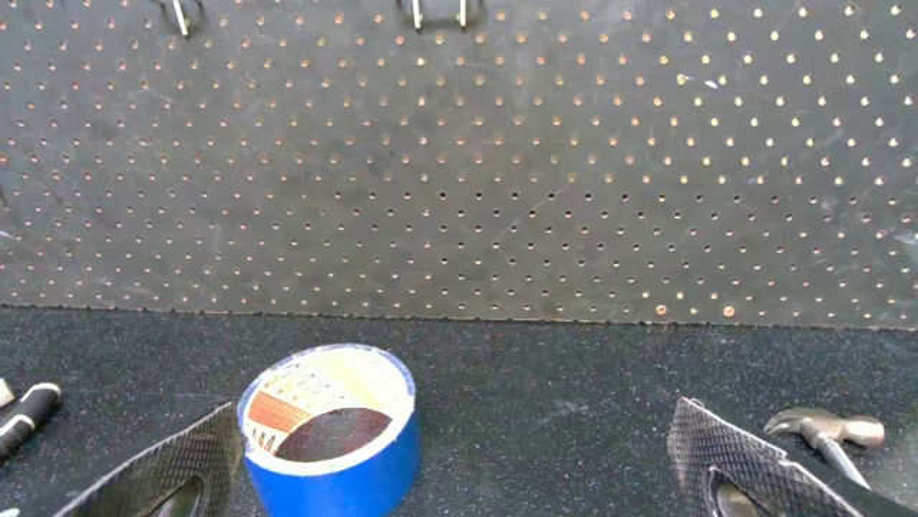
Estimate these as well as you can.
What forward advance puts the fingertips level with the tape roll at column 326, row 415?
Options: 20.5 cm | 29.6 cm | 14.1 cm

14.1 cm

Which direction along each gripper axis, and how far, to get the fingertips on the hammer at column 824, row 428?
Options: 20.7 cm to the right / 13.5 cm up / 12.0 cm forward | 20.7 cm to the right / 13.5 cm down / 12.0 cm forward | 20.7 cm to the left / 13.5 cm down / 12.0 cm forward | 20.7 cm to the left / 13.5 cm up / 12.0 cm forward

20.7 cm to the right / 13.5 cm down / 12.0 cm forward

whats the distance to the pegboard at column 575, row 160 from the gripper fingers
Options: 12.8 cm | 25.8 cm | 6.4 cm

25.8 cm

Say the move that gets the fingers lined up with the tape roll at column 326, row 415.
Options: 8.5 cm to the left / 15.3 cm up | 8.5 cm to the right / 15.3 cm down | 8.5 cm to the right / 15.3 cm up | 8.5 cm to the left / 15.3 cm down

8.5 cm to the left / 15.3 cm down

